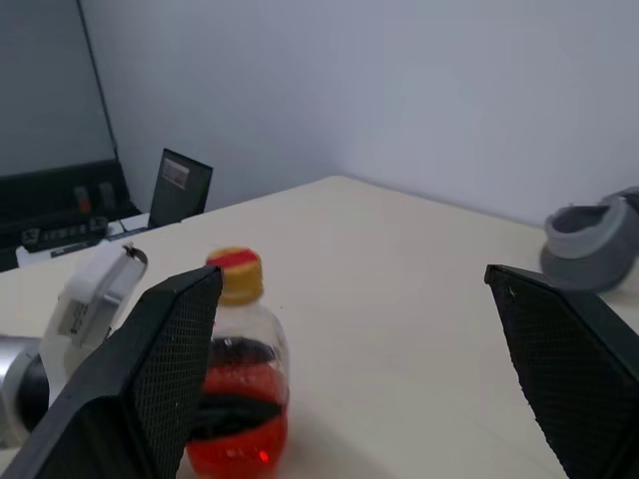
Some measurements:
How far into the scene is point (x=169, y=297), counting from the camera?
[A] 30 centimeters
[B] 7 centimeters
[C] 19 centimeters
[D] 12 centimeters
[B] 7 centimeters
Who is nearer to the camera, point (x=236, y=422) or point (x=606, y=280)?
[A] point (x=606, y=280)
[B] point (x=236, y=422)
[B] point (x=236, y=422)
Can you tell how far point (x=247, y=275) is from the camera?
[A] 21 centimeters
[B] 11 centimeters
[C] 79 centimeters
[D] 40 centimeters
[A] 21 centimeters
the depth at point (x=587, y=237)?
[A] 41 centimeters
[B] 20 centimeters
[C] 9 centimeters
[A] 41 centimeters
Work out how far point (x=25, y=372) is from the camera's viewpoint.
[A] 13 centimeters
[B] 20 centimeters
[B] 20 centimeters
